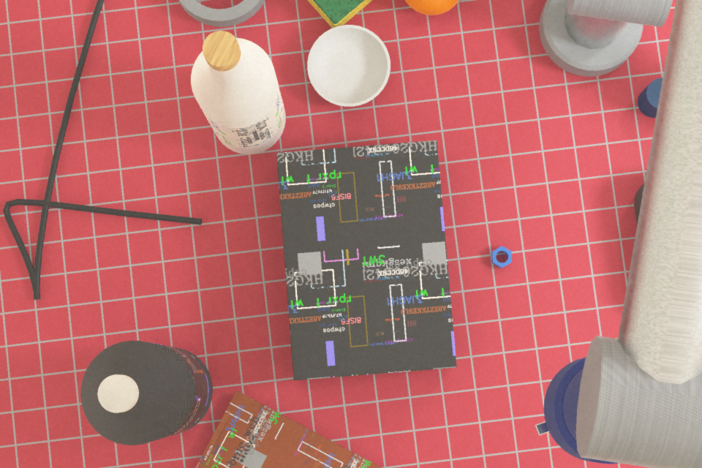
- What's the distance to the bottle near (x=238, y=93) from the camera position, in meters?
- The bottle near (x=238, y=93) appears at a camera distance of 1.20 metres.
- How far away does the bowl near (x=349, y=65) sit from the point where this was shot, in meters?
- The bowl near (x=349, y=65) is at a depth of 1.43 metres.
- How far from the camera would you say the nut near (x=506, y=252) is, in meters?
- The camera sees the nut near (x=506, y=252) at a depth of 1.40 metres.
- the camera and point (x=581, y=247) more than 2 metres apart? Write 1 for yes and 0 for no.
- 0
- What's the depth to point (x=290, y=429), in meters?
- Along the camera's viewing axis, point (x=290, y=429) is 1.38 metres out.
